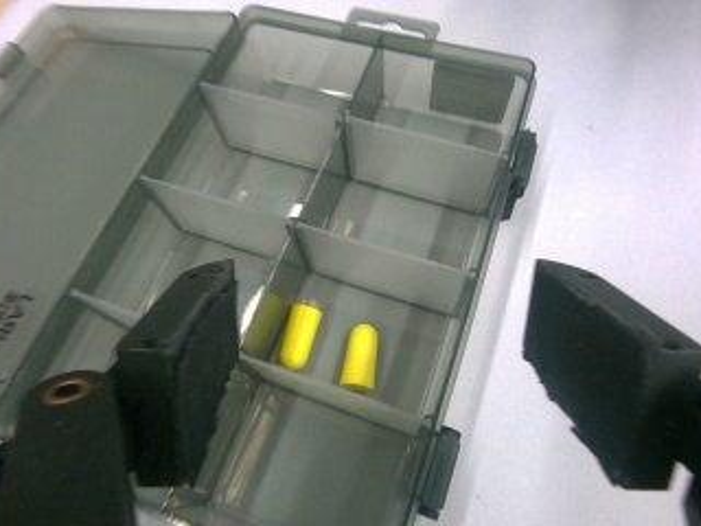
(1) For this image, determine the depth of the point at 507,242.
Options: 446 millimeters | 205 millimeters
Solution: 205 millimeters
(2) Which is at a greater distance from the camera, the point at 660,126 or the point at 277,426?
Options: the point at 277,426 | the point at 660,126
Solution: the point at 660,126
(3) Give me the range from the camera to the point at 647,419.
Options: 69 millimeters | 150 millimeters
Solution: 69 millimeters
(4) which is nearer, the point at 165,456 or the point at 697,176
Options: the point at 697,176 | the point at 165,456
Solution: the point at 165,456
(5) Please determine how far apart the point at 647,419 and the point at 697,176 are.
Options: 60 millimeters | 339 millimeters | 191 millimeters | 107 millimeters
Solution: 191 millimeters
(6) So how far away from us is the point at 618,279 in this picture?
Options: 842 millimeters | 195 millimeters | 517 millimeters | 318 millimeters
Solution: 195 millimeters
